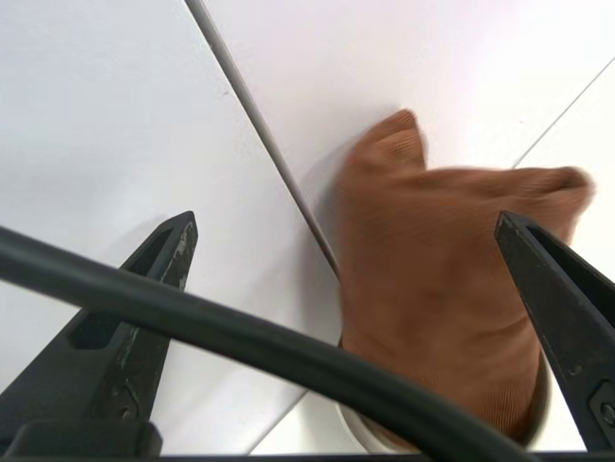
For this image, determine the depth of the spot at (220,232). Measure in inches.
6.6 in
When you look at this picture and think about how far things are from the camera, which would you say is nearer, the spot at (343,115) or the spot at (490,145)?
the spot at (343,115)
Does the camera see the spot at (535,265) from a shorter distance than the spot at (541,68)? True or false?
true
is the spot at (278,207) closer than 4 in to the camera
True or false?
false
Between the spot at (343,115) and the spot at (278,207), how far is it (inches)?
1.9 in
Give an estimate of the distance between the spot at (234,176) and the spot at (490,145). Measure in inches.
8.0 in
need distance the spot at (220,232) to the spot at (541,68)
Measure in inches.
9.9 in
